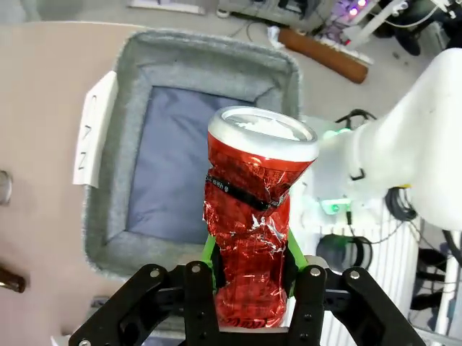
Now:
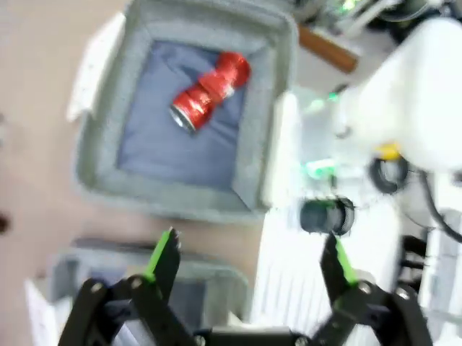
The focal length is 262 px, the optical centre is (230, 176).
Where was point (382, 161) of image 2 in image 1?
[400, 189]
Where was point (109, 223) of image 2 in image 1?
hidden
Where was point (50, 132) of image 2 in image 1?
[56, 191]
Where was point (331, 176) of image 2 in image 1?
[347, 212]
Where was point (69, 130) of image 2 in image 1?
[76, 190]
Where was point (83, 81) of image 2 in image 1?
[83, 146]
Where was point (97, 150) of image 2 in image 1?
[105, 216]
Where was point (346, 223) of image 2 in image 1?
[364, 261]
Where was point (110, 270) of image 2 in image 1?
hidden
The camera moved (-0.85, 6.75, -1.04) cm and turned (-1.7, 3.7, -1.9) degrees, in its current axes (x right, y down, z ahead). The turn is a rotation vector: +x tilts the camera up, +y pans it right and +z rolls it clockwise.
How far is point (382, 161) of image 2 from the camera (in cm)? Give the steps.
Match in image 1: (400, 189)
Lens distortion: too large to triangulate
Estimated depth ≈ 61.7 cm
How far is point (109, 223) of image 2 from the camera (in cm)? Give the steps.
Match in image 1: hidden, so can't triangulate
Estimated depth ≈ 32.8 cm
